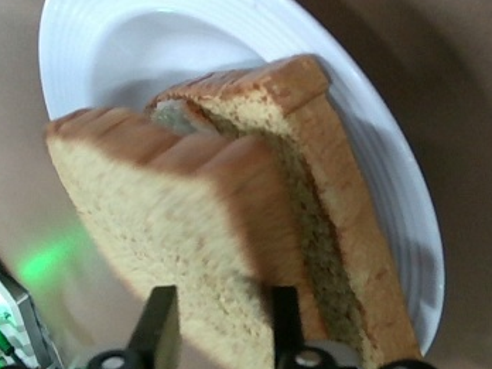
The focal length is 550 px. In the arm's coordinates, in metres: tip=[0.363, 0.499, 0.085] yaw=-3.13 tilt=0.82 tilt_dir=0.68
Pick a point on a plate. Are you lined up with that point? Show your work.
Plate: at (115, 2)
Going straight down, the gripper lands at: (256, 282)
Gap right in the picture ≈ -0.103 m
Gap up in the picture ≈ 0.056 m
Picture right, in the arm's axes = (cos(yaw), sin(yaw)) = (cos(-3.13), sin(-3.13)) = (-1.000, -0.012)
Picture up, in the arm's axes = (-sin(yaw), cos(yaw)) = (0.012, -1.000)
Move = gap right · picture right + gap up · picture up = -0.103 · (-1.000, -0.012) + 0.056 · (0.012, -1.000) = (0.104, -0.055) m
Goal = tip + move = (0.363, 0.499) + (0.104, -0.055) = (0.467, 0.444) m
Distance to move = √(0.104² + (-0.055)²) = 0.118 m
Lined up (within 0.02 m)? 0.118 ≥ 0.02, so no
